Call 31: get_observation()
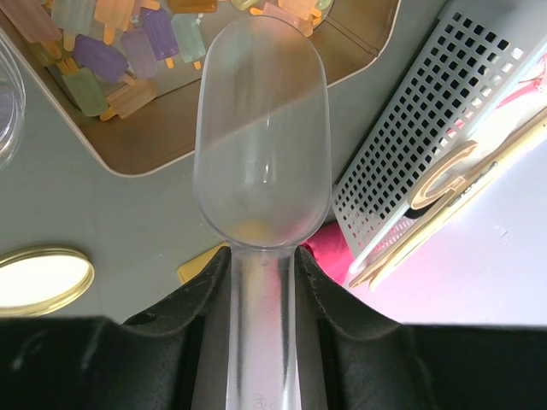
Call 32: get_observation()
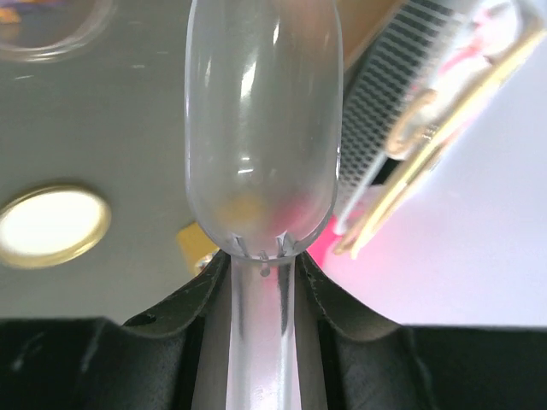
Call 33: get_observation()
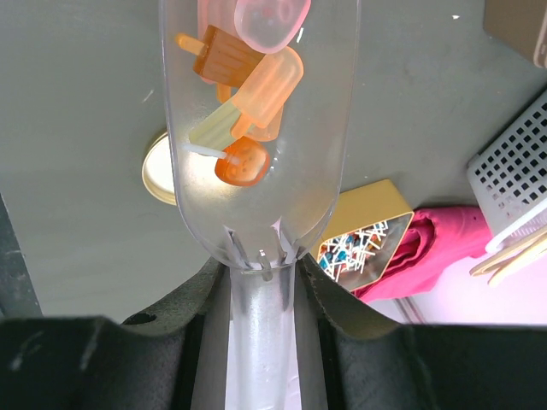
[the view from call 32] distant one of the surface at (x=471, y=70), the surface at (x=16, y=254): the surface at (x=471, y=70)
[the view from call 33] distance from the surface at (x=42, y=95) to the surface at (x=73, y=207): 3.9 inches
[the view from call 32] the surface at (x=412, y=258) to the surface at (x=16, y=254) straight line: 24.7 inches
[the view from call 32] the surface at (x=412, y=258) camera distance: 26.1 inches
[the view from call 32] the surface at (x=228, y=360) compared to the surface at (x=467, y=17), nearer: the surface at (x=228, y=360)
